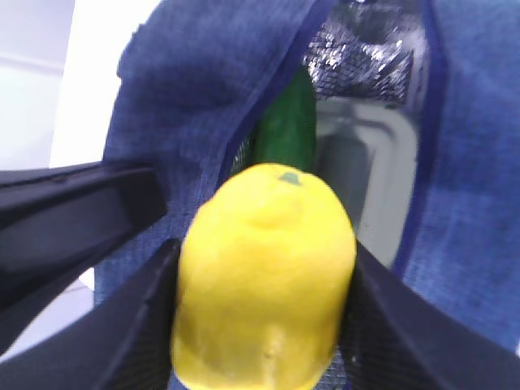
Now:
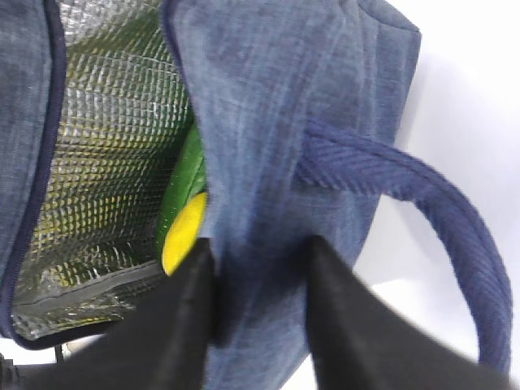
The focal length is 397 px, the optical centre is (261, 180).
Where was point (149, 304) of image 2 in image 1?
on the gripper
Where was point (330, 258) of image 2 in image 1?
on the gripper
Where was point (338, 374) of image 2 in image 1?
on the gripper
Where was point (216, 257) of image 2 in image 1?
on the gripper
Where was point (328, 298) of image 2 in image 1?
on the gripper
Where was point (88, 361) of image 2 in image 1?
on the gripper
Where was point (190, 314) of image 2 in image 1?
on the gripper
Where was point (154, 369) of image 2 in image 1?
on the gripper
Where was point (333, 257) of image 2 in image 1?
on the gripper
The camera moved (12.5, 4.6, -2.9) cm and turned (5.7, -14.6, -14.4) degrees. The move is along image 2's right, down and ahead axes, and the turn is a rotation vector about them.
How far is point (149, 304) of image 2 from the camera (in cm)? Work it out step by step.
In image 1: it moves with the camera, so can't triangulate
Depth by eye ≈ 8.3 cm
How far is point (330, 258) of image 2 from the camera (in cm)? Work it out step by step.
In image 1: it moves with the camera, so can't triangulate
Depth by eye ≈ 10.3 cm
